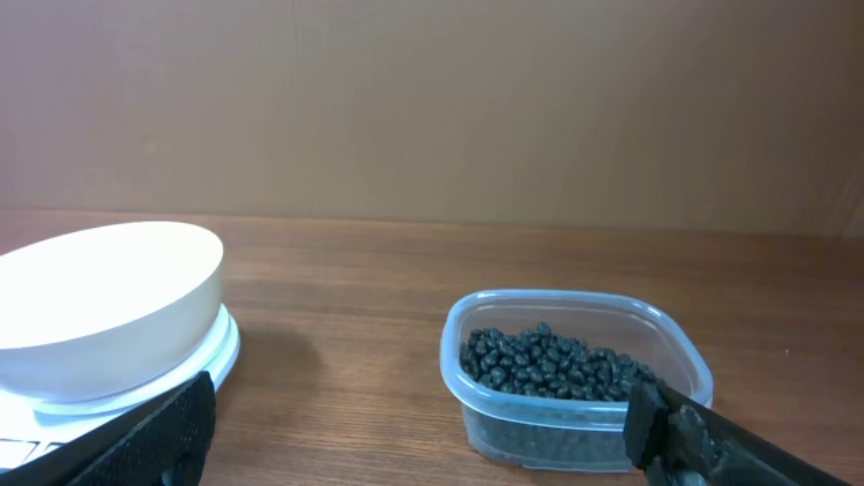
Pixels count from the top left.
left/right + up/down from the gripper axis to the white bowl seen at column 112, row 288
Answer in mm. Shift 267 millimetres to the left and 116 millimetres down.
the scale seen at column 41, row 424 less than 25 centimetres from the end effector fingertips no
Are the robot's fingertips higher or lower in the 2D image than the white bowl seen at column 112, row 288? The robot's fingertips are lower in the 2D image.
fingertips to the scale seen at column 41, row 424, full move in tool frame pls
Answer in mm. Using the gripper's own axes, the move from the fingertips to the scale seen at column 41, row 424 is 252 millimetres to the left, 153 millimetres down and 134 millimetres forward.
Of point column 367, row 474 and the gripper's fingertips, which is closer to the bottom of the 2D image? Point column 367, row 474 is closer to the bottom edge than the gripper's fingertips.
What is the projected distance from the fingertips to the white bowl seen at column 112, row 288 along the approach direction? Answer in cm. Approx. 24.3 centimetres.
